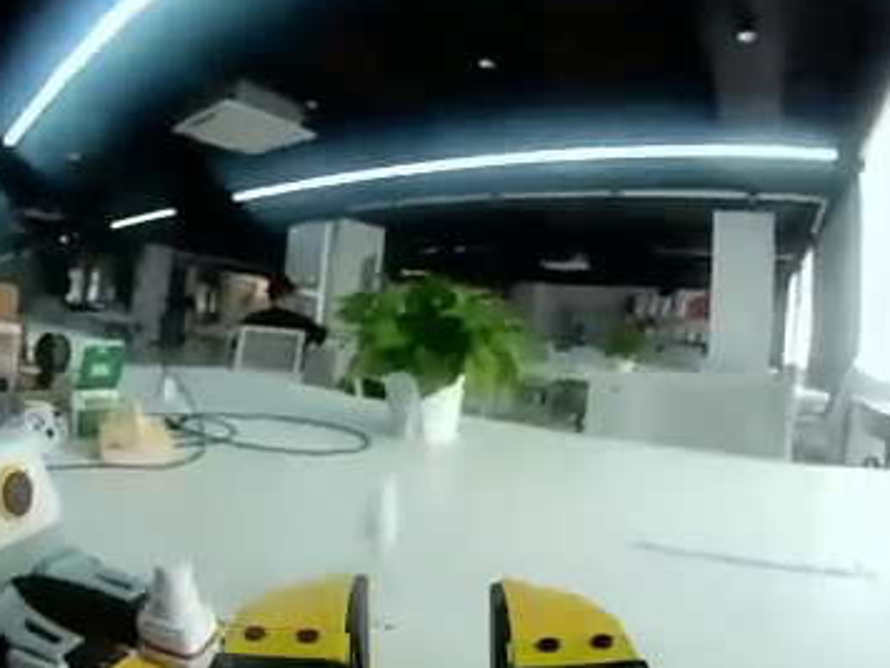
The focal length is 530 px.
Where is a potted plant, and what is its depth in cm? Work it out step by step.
Location: (433, 336)
Edges: (384, 382), (486, 293)
Apparent span = √((486 - 384)² + (382 - 293)²) = 135 px
Physical span ≈ 25.1 cm
Distance from the camera = focal length × physical span / apparent span = 530 × 25.1 / 135 = 98.5 cm
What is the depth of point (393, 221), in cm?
569.4
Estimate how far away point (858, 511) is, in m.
0.603
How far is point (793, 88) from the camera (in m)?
2.621
